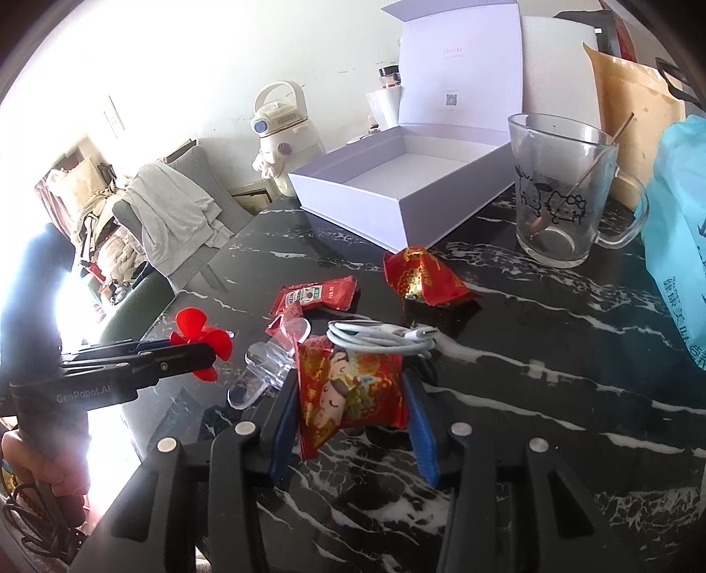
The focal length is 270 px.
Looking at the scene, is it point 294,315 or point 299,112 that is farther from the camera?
point 299,112

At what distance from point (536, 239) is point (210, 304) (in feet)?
1.083

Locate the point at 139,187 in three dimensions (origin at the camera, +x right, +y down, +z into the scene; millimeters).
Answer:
(-757, -419, 678)

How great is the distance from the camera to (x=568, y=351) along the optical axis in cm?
13.1

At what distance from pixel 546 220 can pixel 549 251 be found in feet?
0.098

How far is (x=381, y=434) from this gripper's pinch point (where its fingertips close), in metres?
0.041

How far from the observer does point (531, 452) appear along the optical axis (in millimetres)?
58

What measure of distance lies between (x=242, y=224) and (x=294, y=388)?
39.63 inches

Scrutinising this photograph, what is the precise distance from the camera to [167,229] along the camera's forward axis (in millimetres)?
756

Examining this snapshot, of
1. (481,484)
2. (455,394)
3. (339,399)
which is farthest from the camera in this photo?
(455,394)

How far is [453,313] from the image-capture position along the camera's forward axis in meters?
0.181

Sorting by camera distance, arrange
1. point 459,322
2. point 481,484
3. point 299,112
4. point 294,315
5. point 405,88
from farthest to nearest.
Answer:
point 405,88
point 299,112
point 294,315
point 459,322
point 481,484

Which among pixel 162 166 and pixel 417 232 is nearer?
pixel 417 232

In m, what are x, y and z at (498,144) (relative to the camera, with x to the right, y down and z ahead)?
(0.192, -0.210, 0.271)

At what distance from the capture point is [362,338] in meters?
0.130

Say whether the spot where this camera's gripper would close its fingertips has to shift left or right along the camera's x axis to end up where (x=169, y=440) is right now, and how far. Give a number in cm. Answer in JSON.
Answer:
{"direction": "left", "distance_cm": 5.6}

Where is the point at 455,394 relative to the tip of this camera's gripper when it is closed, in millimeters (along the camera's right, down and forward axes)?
(58, 15, 13)

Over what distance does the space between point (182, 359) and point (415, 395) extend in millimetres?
137

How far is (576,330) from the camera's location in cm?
13.6

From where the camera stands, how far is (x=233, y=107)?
71.4 centimetres

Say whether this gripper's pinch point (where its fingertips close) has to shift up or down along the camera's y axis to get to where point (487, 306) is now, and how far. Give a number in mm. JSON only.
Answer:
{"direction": "up", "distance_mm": 35}

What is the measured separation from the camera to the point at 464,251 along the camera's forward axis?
0.219 m

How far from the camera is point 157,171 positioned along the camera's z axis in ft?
2.358

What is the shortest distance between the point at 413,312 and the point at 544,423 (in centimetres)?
11.8

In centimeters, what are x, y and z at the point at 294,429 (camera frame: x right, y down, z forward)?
(-2.1, 4.6, 9.3)

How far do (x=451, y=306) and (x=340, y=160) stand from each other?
30.1 centimetres

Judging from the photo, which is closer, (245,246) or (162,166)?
(245,246)
